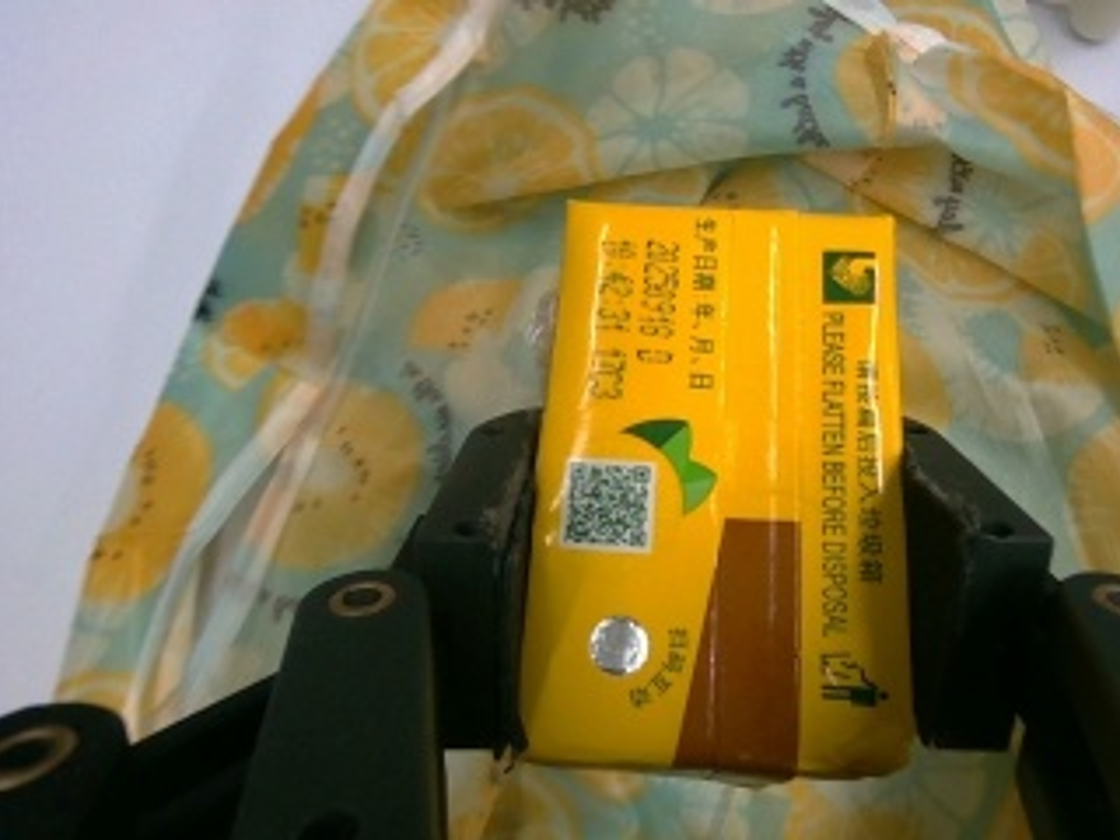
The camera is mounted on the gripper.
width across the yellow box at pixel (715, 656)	4.1 centimeters
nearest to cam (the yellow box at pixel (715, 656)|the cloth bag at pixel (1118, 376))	the yellow box
